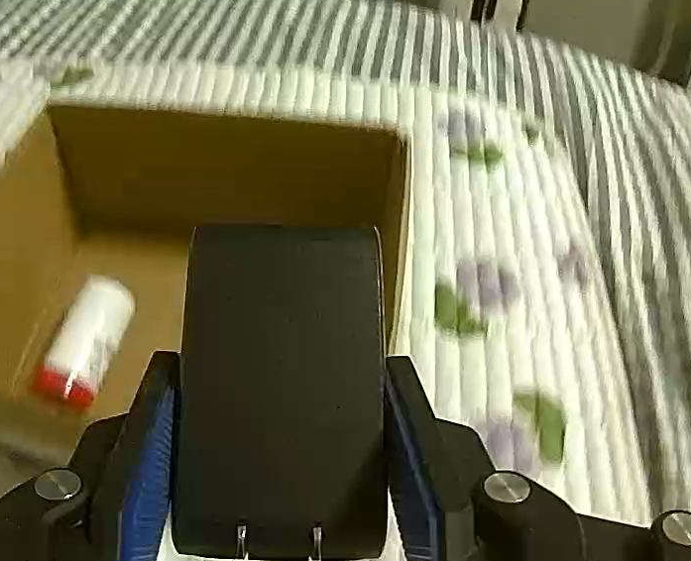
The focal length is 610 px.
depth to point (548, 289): 0.402 metres
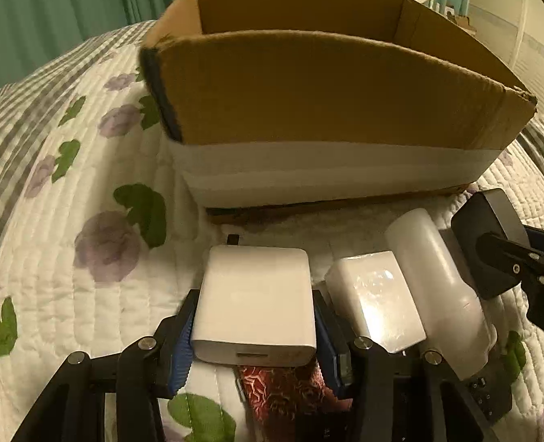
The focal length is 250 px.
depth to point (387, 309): 0.102 metres
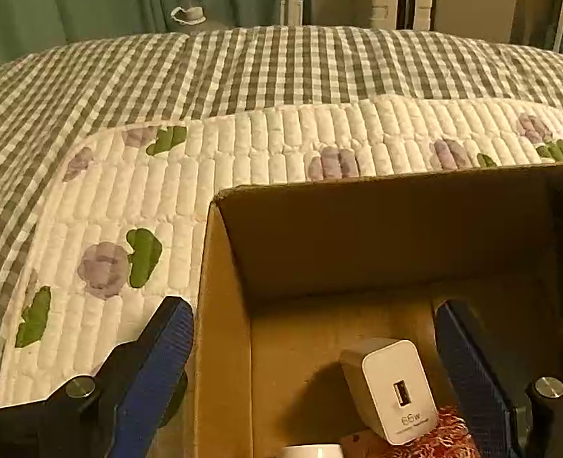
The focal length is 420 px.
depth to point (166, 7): 1.942 metres
